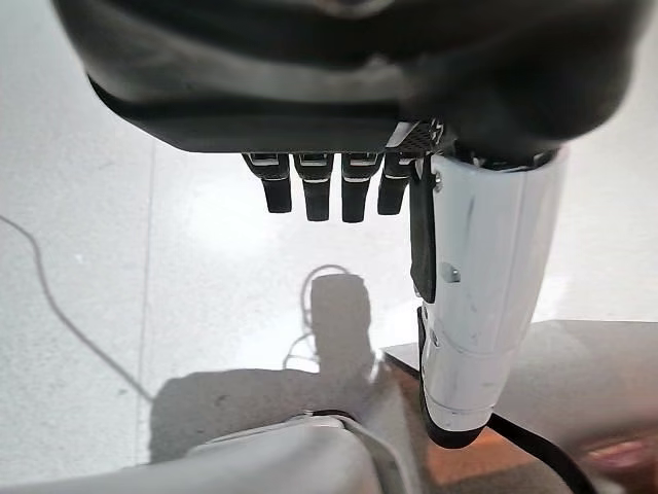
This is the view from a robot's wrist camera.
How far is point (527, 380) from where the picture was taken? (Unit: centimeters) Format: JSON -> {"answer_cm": 47.7}
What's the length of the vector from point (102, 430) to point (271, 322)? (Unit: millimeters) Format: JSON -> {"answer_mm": 256}
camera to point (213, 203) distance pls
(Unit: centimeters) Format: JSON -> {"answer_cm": 56.8}
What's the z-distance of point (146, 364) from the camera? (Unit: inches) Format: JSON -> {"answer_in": 18.6}
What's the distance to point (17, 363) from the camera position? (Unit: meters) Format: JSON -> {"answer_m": 0.473}
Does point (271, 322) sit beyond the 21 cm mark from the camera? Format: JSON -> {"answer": true}
